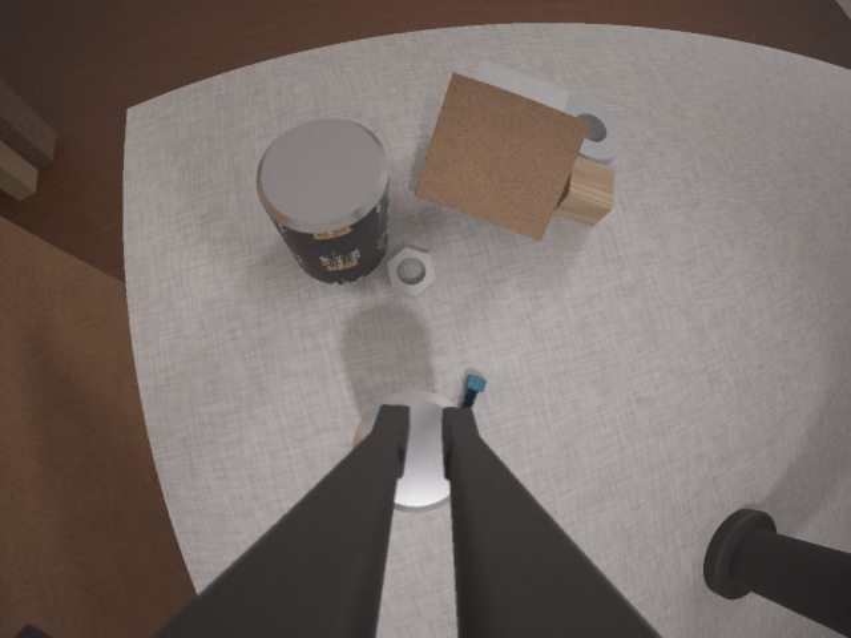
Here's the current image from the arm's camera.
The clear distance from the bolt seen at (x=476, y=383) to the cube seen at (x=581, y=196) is 5.9 in.
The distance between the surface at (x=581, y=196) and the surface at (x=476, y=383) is 6.4 in.
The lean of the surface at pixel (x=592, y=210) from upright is 1 degree.
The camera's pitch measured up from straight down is 12 degrees.
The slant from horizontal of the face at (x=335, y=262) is 90 degrees.
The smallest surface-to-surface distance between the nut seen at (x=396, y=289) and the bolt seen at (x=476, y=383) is 2.6 in.
